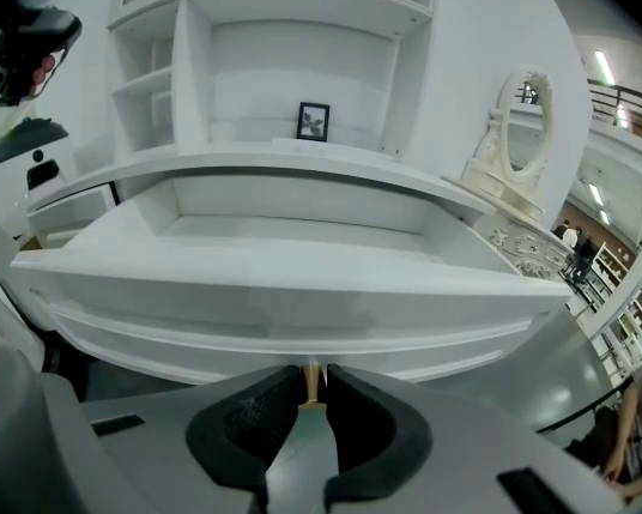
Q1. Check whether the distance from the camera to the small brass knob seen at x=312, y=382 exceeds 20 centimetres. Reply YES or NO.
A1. NO

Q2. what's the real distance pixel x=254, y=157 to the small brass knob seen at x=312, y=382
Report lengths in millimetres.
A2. 220 millimetres

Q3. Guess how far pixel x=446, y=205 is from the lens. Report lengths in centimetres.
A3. I'd estimate 33 centimetres.

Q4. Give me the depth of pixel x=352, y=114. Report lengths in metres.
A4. Approximately 0.64 metres.

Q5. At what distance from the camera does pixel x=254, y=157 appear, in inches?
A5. Its depth is about 7 inches.

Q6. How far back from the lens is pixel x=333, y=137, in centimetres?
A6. The camera is 67 centimetres from pixel x=333, y=137.

